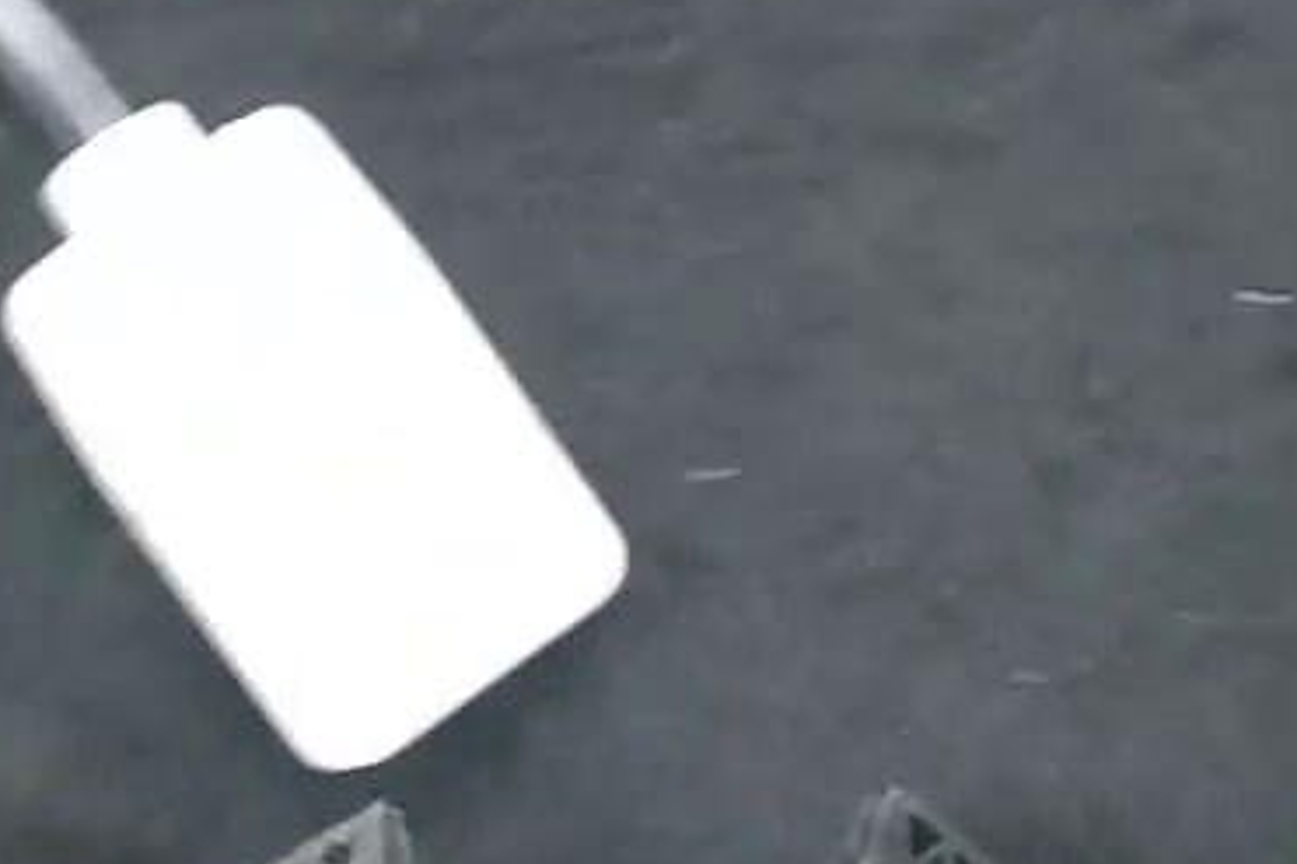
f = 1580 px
What's the span of the white outlet block along its longest direction? I need it in centimetres. Round it. Answer: 6
the depth at the white outlet block? I need it in centimetres. Round it. Answer: 13
how wide the white outlet block is? I need it in centimetres. Round it. Answer: 3
